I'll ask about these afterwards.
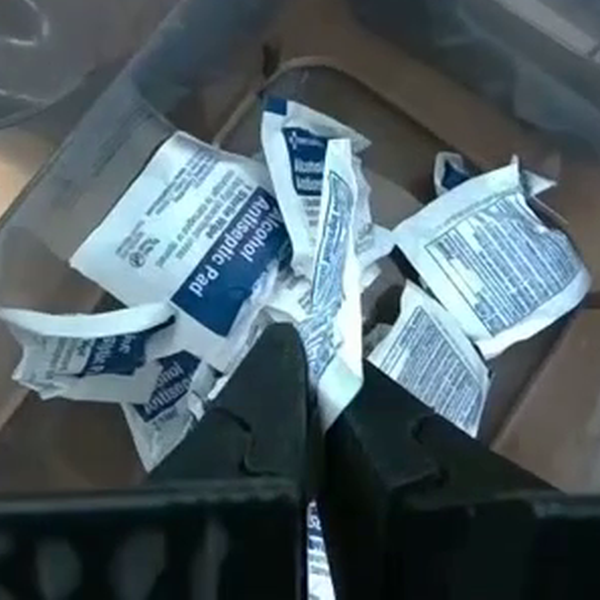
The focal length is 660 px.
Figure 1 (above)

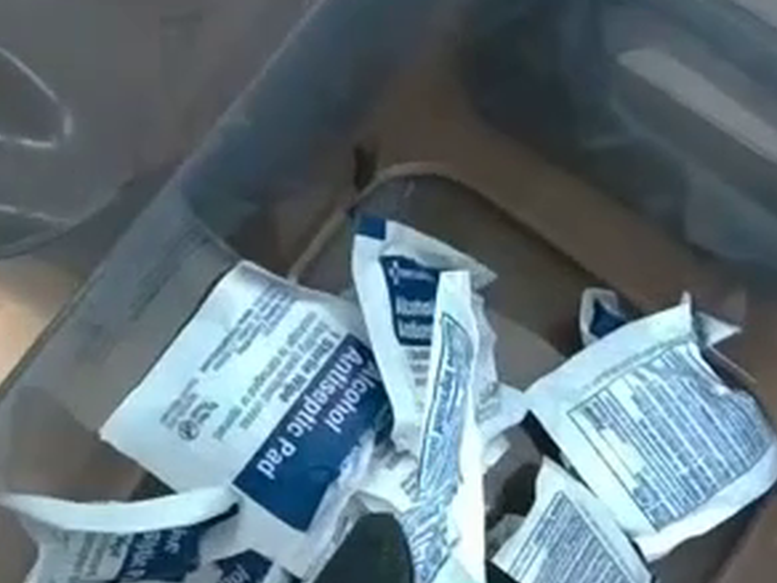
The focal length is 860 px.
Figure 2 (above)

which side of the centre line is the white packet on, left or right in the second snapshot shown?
Right
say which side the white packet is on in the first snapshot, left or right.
Right
